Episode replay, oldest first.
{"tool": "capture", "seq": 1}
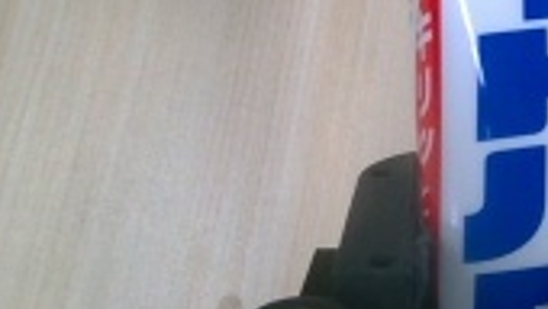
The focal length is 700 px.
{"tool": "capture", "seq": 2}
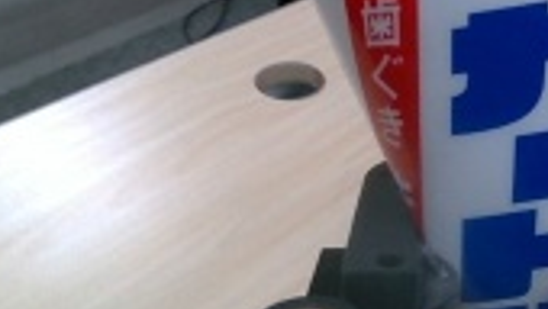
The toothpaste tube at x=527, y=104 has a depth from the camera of 2.6 inches.
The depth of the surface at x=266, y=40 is 21.7 inches.
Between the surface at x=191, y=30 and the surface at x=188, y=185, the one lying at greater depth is the surface at x=191, y=30.
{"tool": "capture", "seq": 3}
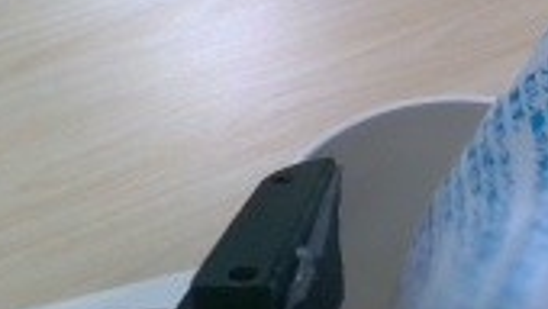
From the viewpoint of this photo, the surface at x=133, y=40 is 11.9 inches away.
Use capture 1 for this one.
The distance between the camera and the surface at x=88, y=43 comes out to 8.2 inches.
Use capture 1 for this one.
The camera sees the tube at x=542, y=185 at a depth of 2.9 inches.
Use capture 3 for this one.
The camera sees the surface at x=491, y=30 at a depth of 11.9 inches.
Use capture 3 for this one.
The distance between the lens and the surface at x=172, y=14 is 12.3 inches.
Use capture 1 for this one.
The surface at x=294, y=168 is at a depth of 7.6 inches.
